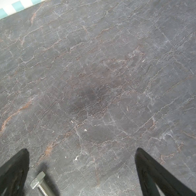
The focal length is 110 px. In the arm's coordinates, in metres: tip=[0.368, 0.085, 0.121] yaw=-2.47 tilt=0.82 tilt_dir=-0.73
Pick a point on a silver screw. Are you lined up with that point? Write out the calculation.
Silver screw: pixel (40, 185)
Where the gripper would land if it went straight down: (92, 145)
Error right in the image ≈ -0.084 m
Error up in the image ≈ -0.056 m
Image right, in the arm's axes = (cos(yaw), sin(yaw)) = (cos(-2.47), sin(-2.47)) = (-0.783, -0.622)
Image up, in the arm's axes = (-sin(yaw), cos(yaw)) = (0.622, -0.783)
Move = error right × image right + error up × image up = -0.084 × (-0.783, -0.622) + (-0.056) × (0.622, -0.783) = (0.031, 0.096) m
New position = tip + move = (0.368, 0.085) + (0.031, 0.096) = (0.399, 0.181) m
Distance to move = √(0.031² + 0.096²) = 0.101 m
Lined up (within 0.02 m)? 0.101 ≥ 0.02, so no
